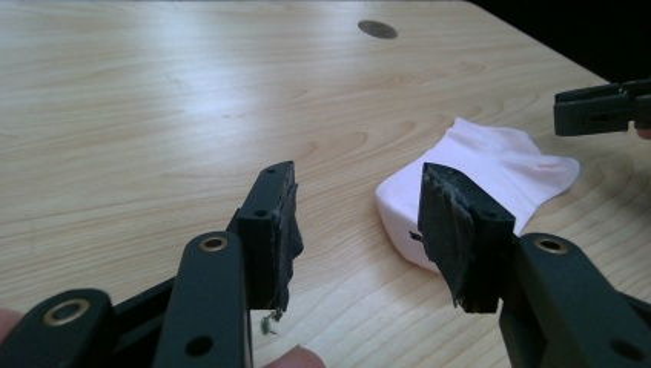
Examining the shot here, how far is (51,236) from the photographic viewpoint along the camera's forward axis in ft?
0.50

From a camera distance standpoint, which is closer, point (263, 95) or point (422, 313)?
point (422, 313)

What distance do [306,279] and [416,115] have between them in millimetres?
180

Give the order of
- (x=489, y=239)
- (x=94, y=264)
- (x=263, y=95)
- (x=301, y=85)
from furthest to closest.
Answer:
1. (x=301, y=85)
2. (x=263, y=95)
3. (x=94, y=264)
4. (x=489, y=239)

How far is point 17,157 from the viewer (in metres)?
0.18

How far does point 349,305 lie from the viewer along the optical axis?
6.23 inches

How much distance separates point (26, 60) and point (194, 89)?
0.12 meters

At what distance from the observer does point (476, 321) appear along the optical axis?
0.541 feet

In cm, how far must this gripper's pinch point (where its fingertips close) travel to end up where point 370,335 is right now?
7.8

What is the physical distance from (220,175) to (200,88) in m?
0.09

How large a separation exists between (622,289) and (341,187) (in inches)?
6.99

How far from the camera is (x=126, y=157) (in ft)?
0.63

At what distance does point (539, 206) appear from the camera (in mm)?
233

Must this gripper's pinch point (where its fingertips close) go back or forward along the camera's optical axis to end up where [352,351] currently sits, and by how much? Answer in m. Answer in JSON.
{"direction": "forward", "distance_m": 0.033}

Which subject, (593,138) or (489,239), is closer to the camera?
(489,239)

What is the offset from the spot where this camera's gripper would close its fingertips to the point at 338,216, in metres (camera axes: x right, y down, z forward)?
(-0.002, 0.017, 0.081)

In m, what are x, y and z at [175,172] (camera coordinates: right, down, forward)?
(-0.087, -0.007, 0.192)

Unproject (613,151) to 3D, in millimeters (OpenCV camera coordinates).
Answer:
(266, -31, 306)

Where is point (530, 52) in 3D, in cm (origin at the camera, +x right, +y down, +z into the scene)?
(27.4, -17.6, 44.2)

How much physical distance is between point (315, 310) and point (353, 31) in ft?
1.06

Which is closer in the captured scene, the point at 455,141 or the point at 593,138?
the point at 455,141

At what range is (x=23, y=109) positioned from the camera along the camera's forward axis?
20.2cm

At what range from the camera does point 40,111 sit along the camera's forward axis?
0.20 m

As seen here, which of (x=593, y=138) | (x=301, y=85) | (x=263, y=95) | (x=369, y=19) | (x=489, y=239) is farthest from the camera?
(x=369, y=19)

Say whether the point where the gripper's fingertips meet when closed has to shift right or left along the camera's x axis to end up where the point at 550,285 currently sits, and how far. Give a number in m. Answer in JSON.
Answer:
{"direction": "right", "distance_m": 0.029}

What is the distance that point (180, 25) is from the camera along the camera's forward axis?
31.1 cm

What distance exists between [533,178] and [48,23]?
15.91 inches
